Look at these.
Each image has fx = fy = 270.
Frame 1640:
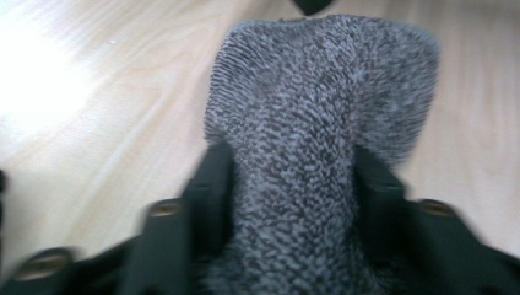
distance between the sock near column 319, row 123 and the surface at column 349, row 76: 1 inch
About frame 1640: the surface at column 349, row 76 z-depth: 4 inches
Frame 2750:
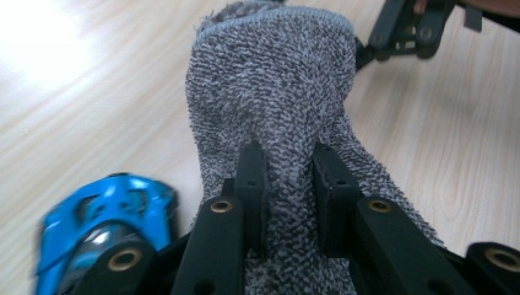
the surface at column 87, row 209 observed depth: 6 inches
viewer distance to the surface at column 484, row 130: 10 inches
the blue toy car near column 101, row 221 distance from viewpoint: 6 inches
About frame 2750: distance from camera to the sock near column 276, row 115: 3 inches
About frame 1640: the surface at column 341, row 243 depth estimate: 3 inches
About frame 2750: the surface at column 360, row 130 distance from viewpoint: 9 inches
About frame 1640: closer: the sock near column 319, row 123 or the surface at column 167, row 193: the sock near column 319, row 123
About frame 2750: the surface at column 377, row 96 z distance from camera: 10 inches
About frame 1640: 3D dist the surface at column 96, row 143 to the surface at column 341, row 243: 4 inches
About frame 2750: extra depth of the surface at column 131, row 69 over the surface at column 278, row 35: 5 inches
